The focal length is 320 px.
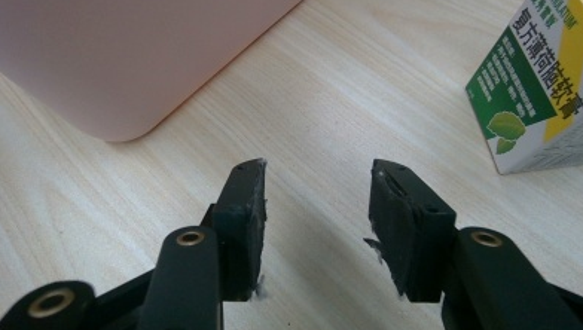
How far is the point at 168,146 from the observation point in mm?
146

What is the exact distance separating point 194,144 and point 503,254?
0.400ft

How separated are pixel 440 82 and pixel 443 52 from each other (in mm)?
19

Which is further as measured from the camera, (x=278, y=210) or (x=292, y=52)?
(x=292, y=52)

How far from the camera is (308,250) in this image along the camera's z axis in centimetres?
12.5

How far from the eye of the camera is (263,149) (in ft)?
0.47

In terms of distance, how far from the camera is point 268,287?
0.394 feet

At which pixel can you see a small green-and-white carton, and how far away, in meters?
[543, 83], 0.106 meters

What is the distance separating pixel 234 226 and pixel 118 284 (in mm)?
81

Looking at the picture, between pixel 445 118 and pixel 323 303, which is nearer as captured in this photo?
pixel 323 303

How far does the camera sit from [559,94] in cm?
10.1

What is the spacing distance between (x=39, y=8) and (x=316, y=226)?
0.362ft

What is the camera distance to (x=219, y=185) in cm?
13.7

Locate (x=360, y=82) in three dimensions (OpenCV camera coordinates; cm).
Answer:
(3.3, -4.0, 15.5)

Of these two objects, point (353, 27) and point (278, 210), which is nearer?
point (278, 210)

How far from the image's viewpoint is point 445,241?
71 mm

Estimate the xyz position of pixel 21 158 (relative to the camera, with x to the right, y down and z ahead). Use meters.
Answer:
(-0.124, -0.003, 0.147)

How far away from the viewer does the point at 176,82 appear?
14.0 cm
